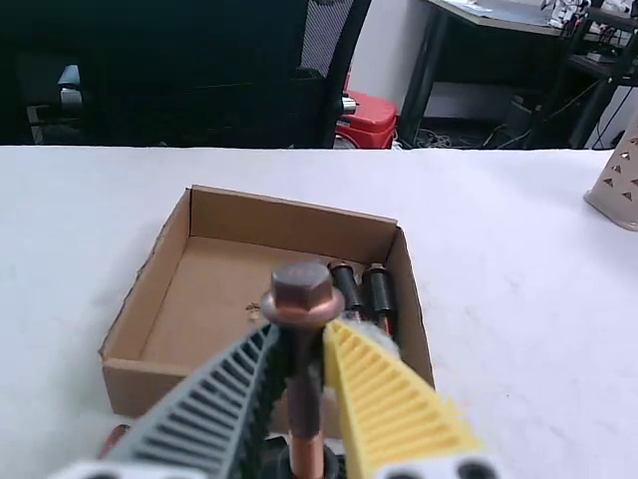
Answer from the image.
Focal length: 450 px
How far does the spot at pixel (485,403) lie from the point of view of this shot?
25.9 centimetres.
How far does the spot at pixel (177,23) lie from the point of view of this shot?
64.7 centimetres.
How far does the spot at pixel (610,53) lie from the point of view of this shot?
148.2 centimetres.
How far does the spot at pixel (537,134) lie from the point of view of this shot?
169.0 centimetres.
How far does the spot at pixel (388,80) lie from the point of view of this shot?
189.4 centimetres.
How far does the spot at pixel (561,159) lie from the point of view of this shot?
54.8 centimetres.
